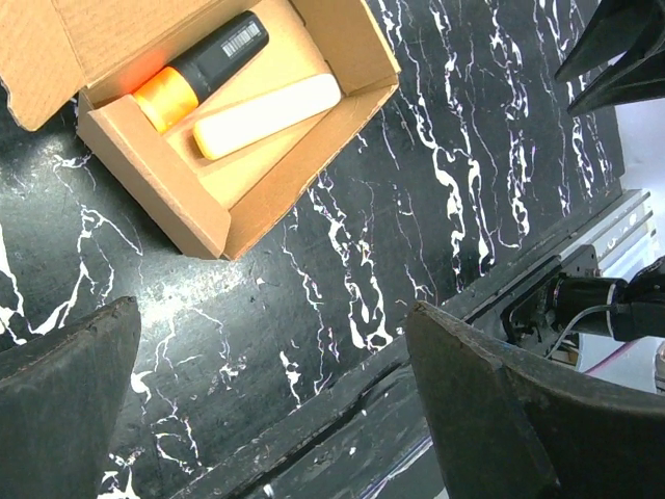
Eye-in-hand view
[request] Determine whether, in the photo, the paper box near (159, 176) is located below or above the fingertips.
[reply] In the photo, the paper box near (159, 176) is above the fingertips.
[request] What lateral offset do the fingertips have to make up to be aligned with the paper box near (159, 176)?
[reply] Should be 5.4 cm left.
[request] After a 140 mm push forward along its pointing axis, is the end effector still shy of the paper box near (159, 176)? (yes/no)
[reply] no
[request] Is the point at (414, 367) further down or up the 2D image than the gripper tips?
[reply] In the 2D image, the point at (414, 367) appears further down.
